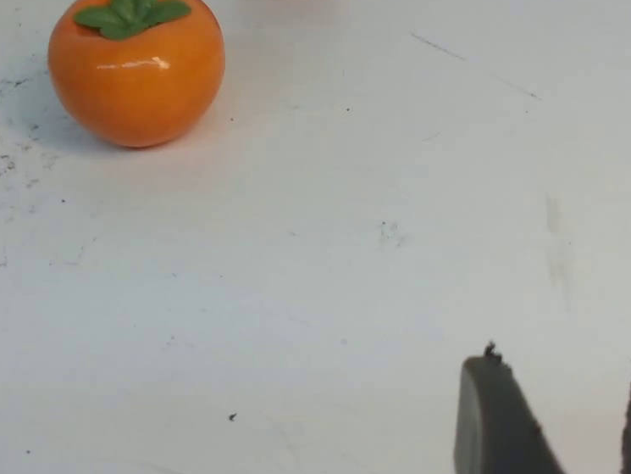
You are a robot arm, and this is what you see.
Input: What's the camera's distance to the spot at pixel 294,194?
Output: Around 0.343 m.
Input: Are the camera and the spot at pixel 597,316 separated by more than 0.14 m? Return a boolean.
Output: True
Input: Looking at this photo, would you say the spot at pixel 176,387 is nearer to the camera than the orange persimmon at 137,64? Return a boolean.
Output: True
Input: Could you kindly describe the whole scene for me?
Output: A white surface with scratches, specks and dark scuff marks fills most of the view. A glossy orange persimmon with green leaves on top sits at the upper left, and a bit of something pinkish or reddish is cut off at the top edge. Dark gripper fingers, somewhat blurry, come in at the lower right.
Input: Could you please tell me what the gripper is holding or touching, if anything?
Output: The gripper doesn't appear to be holding or touching anything.
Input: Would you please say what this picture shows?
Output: It shows a shiny orange persimmon, possibly artificial, on a scuffed white surface, with part of a dark gripper at the lower right.
